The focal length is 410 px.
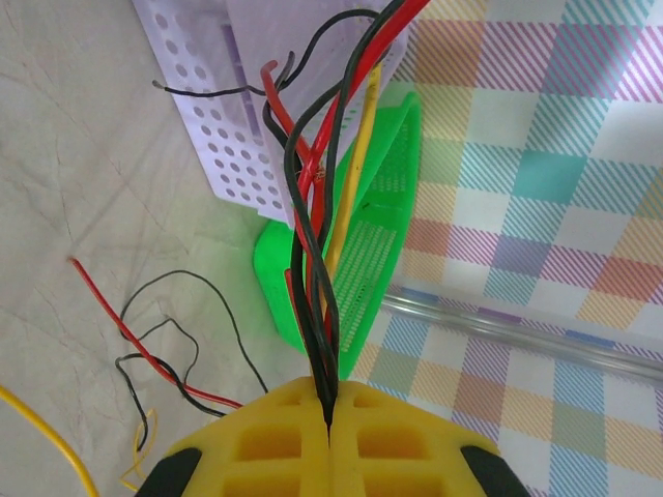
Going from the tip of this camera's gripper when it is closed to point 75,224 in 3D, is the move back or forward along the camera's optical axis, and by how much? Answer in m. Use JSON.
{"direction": "forward", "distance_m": 0.144}

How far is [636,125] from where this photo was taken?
535 millimetres

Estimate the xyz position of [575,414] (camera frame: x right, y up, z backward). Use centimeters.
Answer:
(47.6, -31.4, -76.7)

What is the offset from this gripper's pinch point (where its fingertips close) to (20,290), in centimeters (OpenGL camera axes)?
(-16.4, 1.3, -12.3)

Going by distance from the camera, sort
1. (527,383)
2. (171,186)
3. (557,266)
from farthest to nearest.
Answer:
(527,383)
(557,266)
(171,186)

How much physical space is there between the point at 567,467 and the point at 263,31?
82.5 cm

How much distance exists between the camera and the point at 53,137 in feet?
0.701

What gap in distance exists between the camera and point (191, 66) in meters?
0.248

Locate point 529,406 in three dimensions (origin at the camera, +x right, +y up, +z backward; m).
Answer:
(0.398, -0.305, -0.786)

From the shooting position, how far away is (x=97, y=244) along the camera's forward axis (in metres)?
0.254

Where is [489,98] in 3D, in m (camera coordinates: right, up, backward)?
(0.238, 0.219, -0.587)

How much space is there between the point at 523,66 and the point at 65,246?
1.878ft

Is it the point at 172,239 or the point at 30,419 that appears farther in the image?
the point at 172,239

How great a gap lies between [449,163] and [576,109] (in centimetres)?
19.5

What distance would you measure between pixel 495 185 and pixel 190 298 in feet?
1.761

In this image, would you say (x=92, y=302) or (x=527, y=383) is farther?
(x=527, y=383)

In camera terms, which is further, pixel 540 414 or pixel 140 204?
pixel 540 414

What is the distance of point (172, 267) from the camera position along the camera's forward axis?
324 millimetres

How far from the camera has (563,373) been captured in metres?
0.825

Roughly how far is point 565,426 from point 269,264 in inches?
26.94

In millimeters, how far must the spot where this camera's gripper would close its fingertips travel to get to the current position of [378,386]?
794

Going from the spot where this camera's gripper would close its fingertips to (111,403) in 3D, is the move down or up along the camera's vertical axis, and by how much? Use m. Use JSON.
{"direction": "down", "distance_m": 0.077}

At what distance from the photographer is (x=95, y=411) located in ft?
0.930

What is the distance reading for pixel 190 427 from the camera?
399mm

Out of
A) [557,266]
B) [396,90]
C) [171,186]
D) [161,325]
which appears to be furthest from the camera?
[557,266]

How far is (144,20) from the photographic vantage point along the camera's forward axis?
23.9cm

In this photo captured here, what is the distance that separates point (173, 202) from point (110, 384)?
14.0 centimetres
